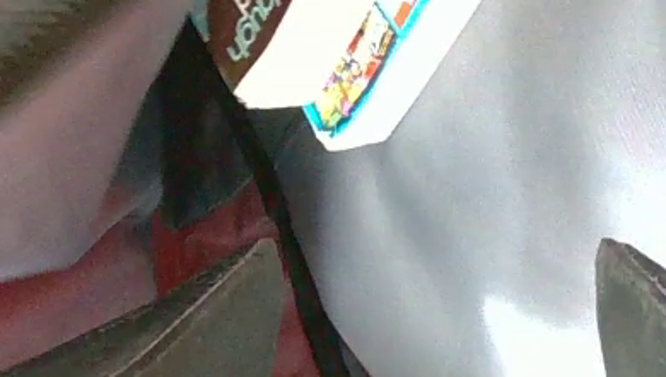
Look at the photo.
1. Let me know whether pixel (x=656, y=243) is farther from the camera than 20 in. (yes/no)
no
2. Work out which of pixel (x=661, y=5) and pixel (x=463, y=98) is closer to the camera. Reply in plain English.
Should be pixel (x=661, y=5).
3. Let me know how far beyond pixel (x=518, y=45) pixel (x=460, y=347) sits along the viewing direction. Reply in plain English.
Approximately 2.0 in.
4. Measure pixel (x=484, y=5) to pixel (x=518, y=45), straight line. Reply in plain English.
Estimated: 0.7 in.
